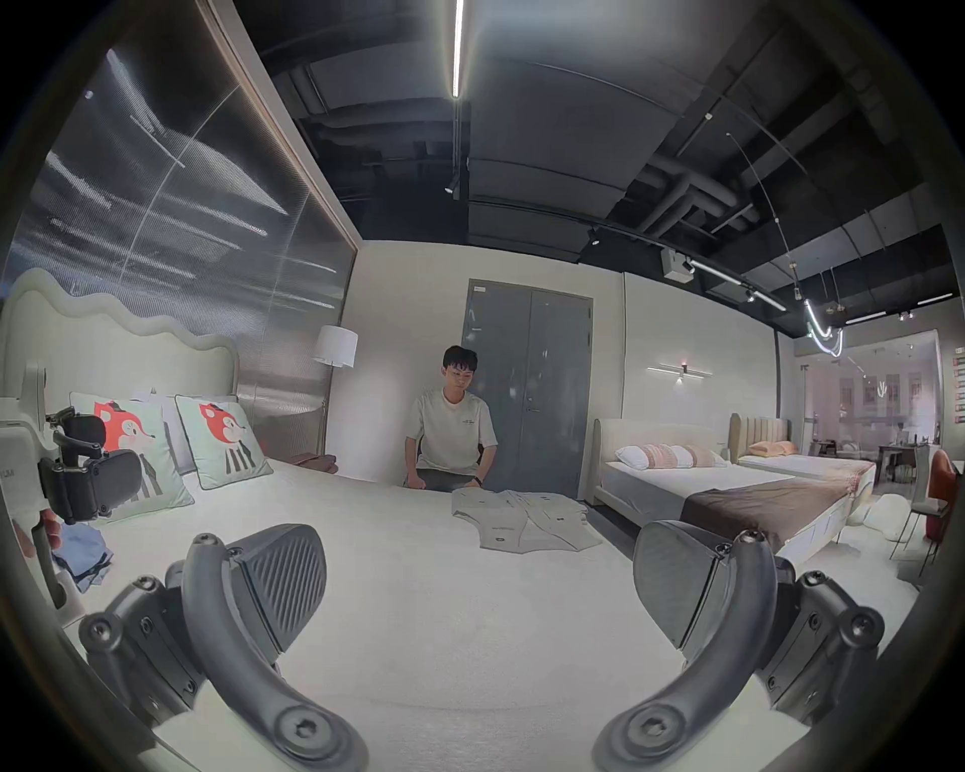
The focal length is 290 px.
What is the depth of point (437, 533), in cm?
84.6
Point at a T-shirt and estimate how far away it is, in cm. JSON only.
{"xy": [450, 430], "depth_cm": 163.2}
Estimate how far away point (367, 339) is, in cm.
283.6
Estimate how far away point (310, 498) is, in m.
0.918
